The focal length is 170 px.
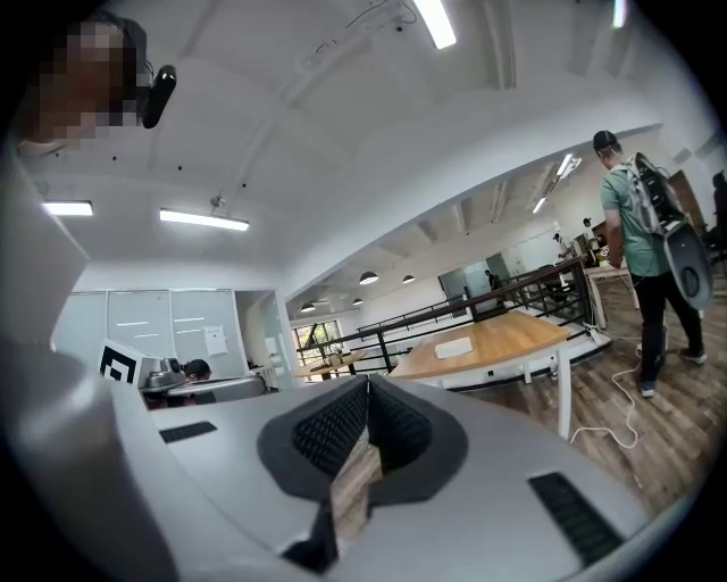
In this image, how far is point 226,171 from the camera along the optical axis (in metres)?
1.892

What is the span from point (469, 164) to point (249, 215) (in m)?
3.782

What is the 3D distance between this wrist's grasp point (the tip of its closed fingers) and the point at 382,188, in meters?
2.754

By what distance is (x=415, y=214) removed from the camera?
2.034 m

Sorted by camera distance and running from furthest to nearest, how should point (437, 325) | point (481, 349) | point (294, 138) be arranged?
1. point (437, 325)
2. point (294, 138)
3. point (481, 349)

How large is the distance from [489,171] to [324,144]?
2.367 m

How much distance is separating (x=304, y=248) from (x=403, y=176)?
2.291m

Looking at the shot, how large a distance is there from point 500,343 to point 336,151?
3.273 meters

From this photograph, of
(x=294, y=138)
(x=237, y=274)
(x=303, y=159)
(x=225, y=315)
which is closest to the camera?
(x=294, y=138)

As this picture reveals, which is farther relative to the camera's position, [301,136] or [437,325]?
[437,325]

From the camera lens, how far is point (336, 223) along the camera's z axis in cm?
284.3

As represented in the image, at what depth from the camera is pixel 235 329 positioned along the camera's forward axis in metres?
2.623

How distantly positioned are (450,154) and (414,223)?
42.41 inches

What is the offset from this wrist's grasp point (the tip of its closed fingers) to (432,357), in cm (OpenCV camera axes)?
(44.9, 38.7, 95.6)

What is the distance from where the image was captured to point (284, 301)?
362.8cm

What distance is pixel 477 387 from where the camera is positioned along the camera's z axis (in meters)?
1.535

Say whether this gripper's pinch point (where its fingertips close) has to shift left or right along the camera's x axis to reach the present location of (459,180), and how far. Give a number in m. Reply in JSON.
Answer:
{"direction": "right", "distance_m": 1.133}

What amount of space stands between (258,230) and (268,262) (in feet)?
2.488

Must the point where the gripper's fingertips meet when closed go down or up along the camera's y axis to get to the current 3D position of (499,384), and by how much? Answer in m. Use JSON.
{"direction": "down", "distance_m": 0.923}

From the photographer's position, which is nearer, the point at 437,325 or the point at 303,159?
the point at 303,159

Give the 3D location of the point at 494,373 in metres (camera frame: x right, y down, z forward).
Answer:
(1.427, 0.907, 1.533)

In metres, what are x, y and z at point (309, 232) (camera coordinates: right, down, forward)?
(-1.136, -1.194, 3.275)

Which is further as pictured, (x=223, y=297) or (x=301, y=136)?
(x=223, y=297)

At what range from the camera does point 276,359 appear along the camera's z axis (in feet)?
11.829

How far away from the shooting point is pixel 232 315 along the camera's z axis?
2.652 metres

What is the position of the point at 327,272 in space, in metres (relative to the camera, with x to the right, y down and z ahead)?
(-0.681, -0.345, 3.014)

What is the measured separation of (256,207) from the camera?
2.779 meters
